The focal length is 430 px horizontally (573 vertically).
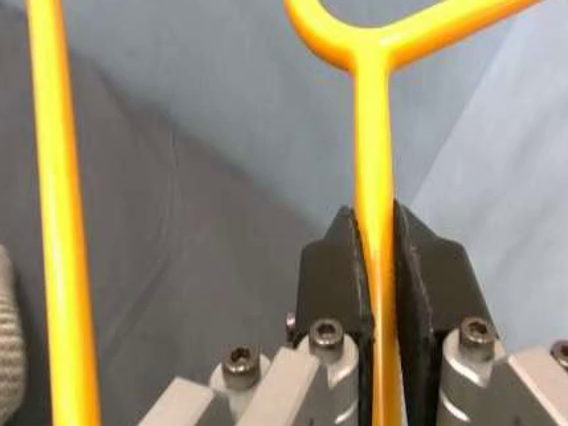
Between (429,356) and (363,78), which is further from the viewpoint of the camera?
(363,78)

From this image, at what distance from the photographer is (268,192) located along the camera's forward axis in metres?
0.472

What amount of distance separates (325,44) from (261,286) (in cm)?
27.3

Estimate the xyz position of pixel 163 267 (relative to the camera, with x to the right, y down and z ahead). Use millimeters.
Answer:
(-98, 34, 365)

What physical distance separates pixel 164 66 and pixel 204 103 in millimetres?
48

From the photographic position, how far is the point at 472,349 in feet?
0.261

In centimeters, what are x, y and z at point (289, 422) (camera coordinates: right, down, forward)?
(0.1, 2.4, 6.5)

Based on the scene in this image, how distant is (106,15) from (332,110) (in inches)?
9.47

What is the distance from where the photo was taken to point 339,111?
16.01 inches

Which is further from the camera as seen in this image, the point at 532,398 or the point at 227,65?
the point at 227,65

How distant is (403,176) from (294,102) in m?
0.117

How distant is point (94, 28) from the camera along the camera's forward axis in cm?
47.0

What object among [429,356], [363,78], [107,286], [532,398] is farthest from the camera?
[107,286]

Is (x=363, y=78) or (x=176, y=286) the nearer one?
(x=363, y=78)

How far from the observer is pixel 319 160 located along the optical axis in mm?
435

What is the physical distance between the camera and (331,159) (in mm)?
430

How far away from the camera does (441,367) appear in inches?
3.27

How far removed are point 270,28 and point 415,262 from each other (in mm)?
330

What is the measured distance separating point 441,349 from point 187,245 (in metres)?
0.327

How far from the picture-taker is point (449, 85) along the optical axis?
0.360m

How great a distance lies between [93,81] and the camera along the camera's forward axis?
1.572 feet

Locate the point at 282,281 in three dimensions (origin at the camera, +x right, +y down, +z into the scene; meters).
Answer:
(0.000, 0.050, 0.422)

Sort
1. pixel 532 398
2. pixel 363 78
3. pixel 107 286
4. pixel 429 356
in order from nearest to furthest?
pixel 532 398 → pixel 429 356 → pixel 363 78 → pixel 107 286
